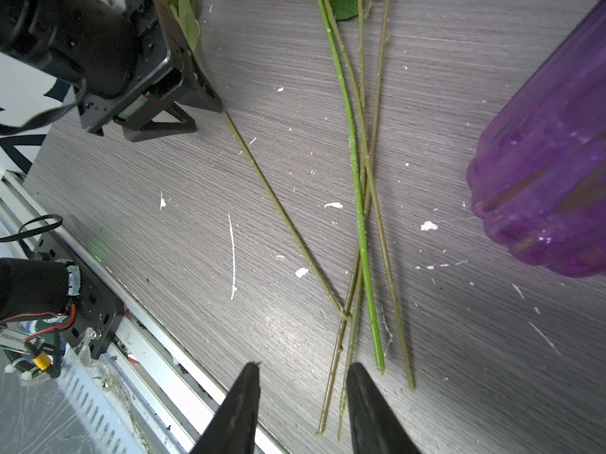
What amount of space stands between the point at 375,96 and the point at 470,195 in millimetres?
112

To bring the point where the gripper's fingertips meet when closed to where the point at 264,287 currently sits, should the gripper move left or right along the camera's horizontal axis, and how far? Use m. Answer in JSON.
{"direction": "left", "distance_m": 0.035}

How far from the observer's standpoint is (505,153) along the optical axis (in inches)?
4.81

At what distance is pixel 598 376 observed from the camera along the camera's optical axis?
0.141 meters

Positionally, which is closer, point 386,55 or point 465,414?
point 465,414

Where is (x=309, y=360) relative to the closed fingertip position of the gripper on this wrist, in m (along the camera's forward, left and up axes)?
(0.108, -0.005, -0.048)

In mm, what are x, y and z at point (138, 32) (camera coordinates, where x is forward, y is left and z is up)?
(189, 120, 134)

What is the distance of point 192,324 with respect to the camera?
25.1cm

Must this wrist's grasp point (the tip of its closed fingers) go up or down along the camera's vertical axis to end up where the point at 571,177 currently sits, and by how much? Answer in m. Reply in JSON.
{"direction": "up", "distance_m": 0.069}

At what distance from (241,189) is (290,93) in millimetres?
106

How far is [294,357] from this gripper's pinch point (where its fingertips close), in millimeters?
123

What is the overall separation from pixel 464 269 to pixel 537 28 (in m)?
0.179

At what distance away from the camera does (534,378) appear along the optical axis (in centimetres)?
15.1

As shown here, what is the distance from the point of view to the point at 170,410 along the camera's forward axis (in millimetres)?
240

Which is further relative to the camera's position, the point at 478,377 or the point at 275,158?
the point at 275,158

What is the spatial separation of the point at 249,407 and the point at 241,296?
165 mm

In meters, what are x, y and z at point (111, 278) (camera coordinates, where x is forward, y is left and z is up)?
(0.307, 0.230, -0.058)

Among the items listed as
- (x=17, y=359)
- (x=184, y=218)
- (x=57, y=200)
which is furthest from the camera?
(x=57, y=200)

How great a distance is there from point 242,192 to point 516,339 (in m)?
0.243

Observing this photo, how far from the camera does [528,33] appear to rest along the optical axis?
19.1 centimetres

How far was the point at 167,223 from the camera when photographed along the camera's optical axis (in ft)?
0.956

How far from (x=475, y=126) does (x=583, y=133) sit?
11.9 centimetres

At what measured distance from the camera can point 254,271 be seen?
0.779ft

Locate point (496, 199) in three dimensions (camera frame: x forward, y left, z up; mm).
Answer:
(134, -103, 13)

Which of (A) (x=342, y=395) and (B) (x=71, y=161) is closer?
(A) (x=342, y=395)

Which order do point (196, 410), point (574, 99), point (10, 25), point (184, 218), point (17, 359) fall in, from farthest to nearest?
point (17, 359)
point (184, 218)
point (196, 410)
point (10, 25)
point (574, 99)

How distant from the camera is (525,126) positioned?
4.18 inches
